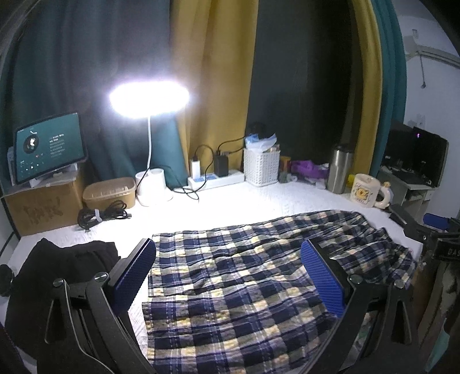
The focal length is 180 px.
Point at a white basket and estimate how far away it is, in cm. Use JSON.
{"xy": [261, 167], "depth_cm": 55.9}
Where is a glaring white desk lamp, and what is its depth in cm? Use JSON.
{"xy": [134, 100], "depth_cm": 29.2}
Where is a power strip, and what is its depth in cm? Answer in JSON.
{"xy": [235, 177], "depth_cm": 60.6}
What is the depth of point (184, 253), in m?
0.309
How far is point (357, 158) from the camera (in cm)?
70.8
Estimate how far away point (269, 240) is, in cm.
33.4
